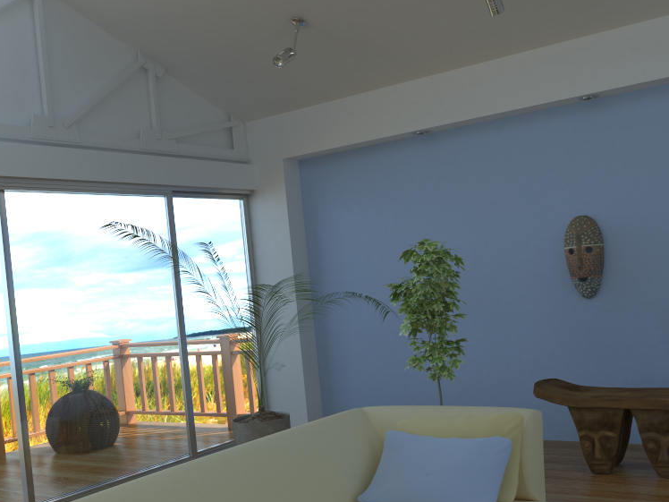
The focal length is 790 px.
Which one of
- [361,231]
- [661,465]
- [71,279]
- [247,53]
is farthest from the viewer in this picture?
[361,231]

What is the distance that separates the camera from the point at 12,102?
4865 millimetres

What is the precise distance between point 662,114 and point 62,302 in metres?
3.86

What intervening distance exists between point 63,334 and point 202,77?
216 centimetres

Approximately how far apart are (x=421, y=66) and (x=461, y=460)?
3270 mm

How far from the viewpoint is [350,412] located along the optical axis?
133 inches

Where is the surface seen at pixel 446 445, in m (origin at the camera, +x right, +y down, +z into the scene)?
(0.42, 0.73, 2.93)

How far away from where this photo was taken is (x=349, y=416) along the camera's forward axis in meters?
3.32

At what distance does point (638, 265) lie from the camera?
4.92 metres

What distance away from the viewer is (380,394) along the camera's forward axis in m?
6.05

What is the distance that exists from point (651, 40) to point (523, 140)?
1.02 meters

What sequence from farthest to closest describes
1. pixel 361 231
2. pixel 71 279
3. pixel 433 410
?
pixel 361 231 > pixel 71 279 > pixel 433 410

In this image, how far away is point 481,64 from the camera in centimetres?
528

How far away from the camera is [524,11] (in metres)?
4.73

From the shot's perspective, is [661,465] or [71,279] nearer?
[661,465]

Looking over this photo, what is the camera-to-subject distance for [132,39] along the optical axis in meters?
5.56

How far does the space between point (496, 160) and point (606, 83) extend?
36.2 inches

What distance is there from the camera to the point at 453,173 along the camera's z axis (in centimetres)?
564

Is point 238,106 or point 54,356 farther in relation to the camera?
point 238,106

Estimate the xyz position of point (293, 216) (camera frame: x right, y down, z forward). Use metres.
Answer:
(-0.32, -0.27, 6.33)

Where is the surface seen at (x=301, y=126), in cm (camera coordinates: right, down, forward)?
(-25, -96, 617)

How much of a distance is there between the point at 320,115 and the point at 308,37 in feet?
2.90

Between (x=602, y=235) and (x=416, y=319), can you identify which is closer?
(x=416, y=319)
